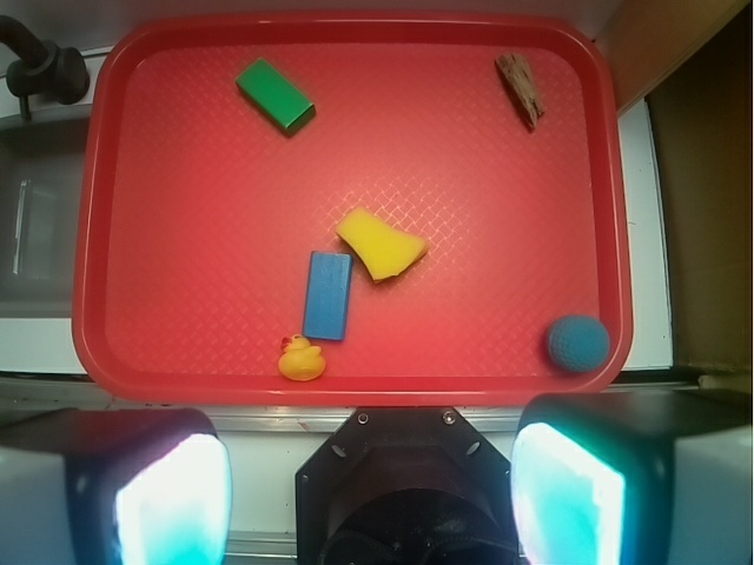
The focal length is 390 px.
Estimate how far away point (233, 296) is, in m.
0.304
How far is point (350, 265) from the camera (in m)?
0.294
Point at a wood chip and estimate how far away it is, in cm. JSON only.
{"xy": [521, 90], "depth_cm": 30.3}
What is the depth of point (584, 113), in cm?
31.4
